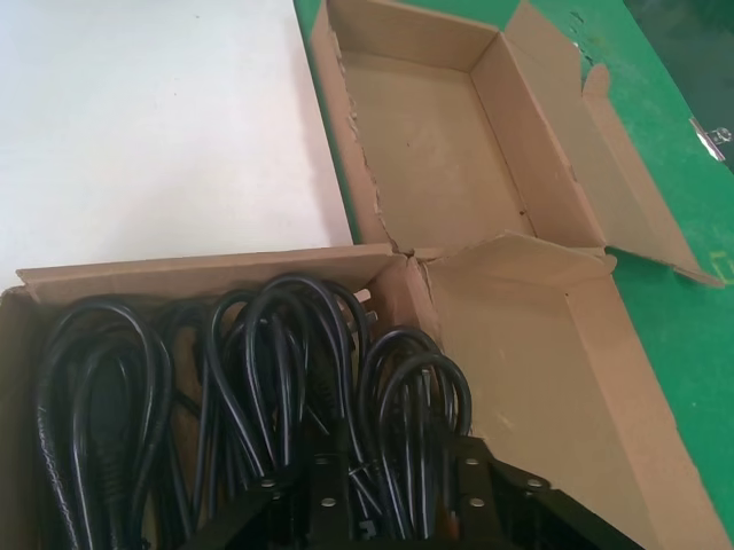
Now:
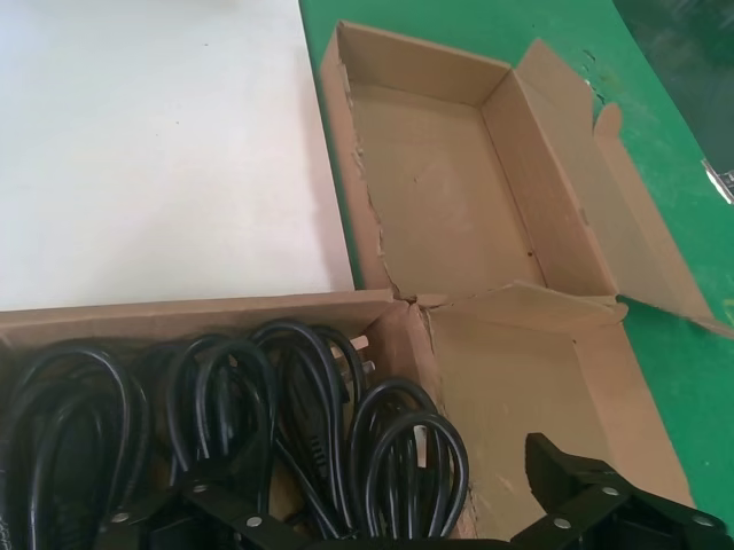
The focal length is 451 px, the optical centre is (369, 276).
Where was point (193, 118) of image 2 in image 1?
[190, 90]
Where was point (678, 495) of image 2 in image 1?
[665, 431]
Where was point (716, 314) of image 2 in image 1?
[702, 265]
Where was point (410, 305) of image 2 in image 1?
[408, 258]
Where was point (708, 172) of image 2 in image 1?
[696, 130]
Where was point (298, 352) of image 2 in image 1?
[305, 304]
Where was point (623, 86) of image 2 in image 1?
[611, 47]
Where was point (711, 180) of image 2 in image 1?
[700, 138]
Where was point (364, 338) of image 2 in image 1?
[366, 291]
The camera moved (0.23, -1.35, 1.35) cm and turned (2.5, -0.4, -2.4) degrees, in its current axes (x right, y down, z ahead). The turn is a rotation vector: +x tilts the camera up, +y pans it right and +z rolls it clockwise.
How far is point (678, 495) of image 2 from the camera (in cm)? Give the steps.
In image 1: (665, 431)
Lens distortion: small
Without the rotation = (665, 431) rotated by (-2.5, 0.4, 2.4) degrees = (667, 467)
Parallax in y = 467 - 495 = -28 px
Pixels from centre = 467 - 276 = 191 px
Depth = (focal length × move down - pixels from centre × move ahead) / parallax = (451 × (-1.35) - 191 × 1.35) / (-28) = (-608.85 - 257.85) / (-28) = -866.7 / (-28) = 31.0 cm
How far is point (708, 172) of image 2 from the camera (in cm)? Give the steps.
In image 1: (696, 130)
Lens distortion: small
Without the rotation = (696, 130) rotated by (-2.5, 0.4, 2.4) degrees = (702, 164)
Parallax in y = 164 - 172 = -8 px, too small to triangulate
Depth ≈ 58.2 cm
